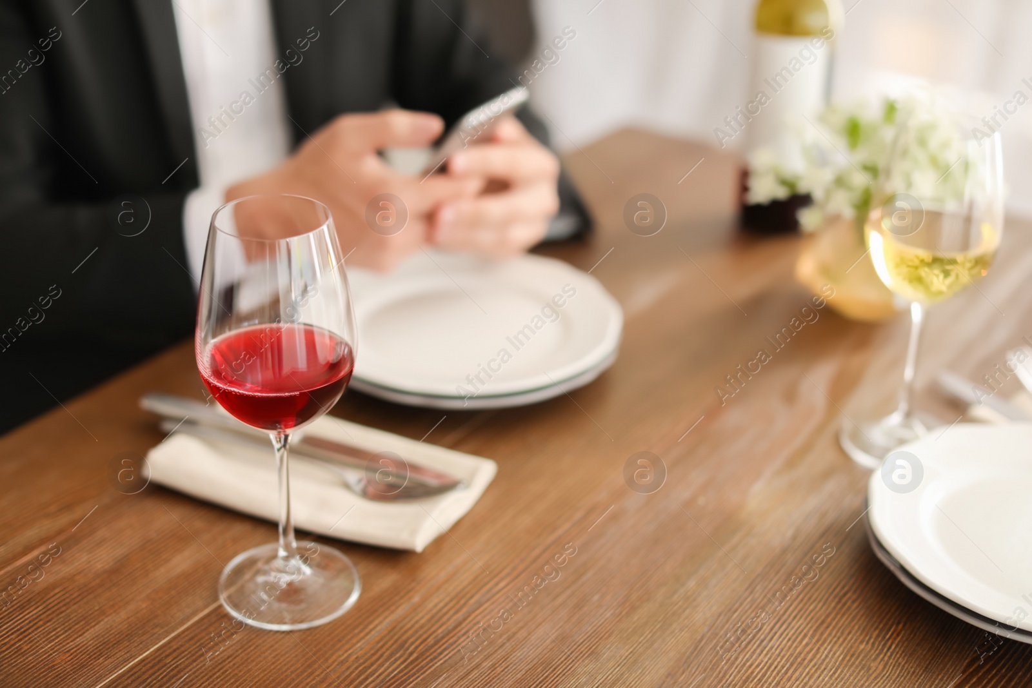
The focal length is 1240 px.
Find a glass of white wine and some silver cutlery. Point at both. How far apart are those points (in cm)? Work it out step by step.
Glass of white wine: pixel (929, 245), depth ≈ 70.9 cm
Silver cutlery: pixel (307, 448), depth ≈ 70.8 cm
Offset in the image plane ≈ 37.3 cm
Depth offset = 70.9 - 70.8 = 0.1 cm
Distance = √(offset in the image plane² + depth offset²) = √(37.3² + 0.1²) = 37.3 cm
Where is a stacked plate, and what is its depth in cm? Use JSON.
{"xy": [480, 331], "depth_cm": 82.7}
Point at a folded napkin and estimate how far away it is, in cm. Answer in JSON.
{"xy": [323, 485], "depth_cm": 68.9}
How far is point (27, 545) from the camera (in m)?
0.647
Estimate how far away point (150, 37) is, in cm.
106.0
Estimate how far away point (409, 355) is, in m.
0.800
